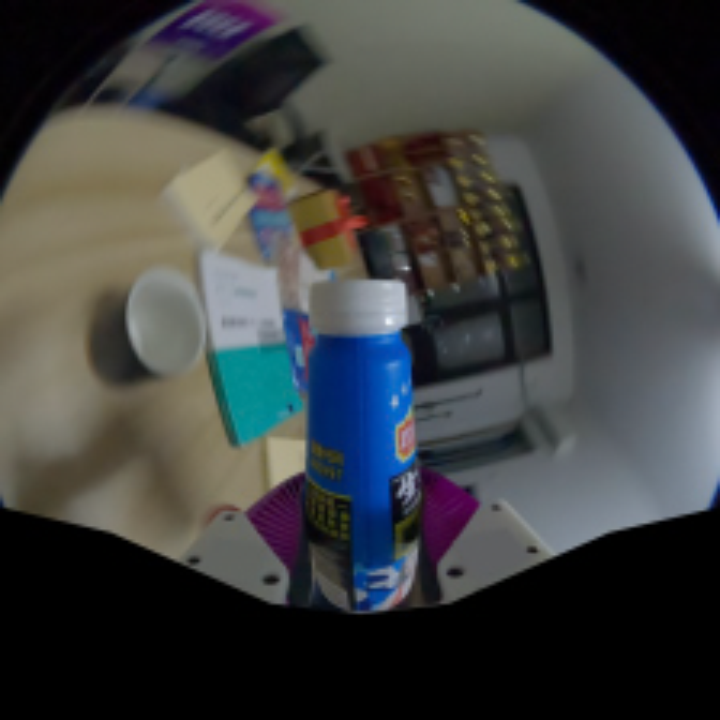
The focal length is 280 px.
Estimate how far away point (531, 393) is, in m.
3.371
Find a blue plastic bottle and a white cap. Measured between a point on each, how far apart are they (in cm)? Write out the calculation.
Blue plastic bottle: pixel (364, 493), depth ≈ 9.0 cm
White cap: pixel (345, 310), depth ≈ 8.8 cm
Gap across the image ≈ 6.3 cm
Depth gap = 9.0 - 8.8 = 0.2 cm
Distance = sqrt(gap across the image^2 + depth gap^2) = sqrt(6.3^2 + 0.2^2) = 6.3 cm
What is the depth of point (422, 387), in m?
3.625
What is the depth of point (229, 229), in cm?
36.8
